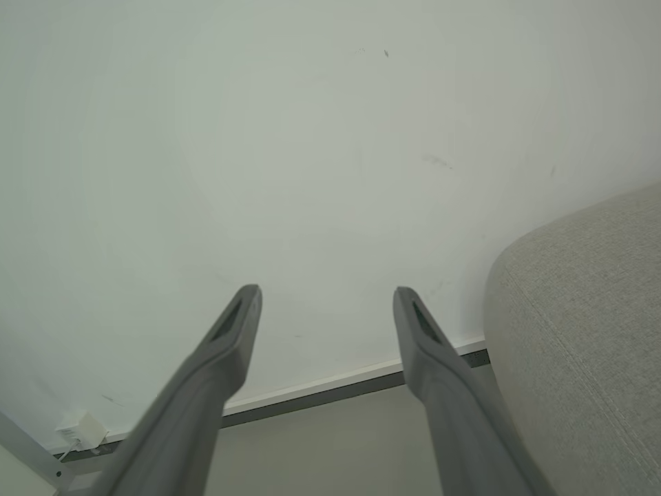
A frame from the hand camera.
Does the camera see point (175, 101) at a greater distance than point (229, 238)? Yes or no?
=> no
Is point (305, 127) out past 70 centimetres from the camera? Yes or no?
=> no
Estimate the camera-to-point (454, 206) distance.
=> 55.2 centimetres
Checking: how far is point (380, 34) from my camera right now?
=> 46.6 centimetres
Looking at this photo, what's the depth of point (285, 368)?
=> 72.8 centimetres
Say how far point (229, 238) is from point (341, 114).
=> 28.3 centimetres
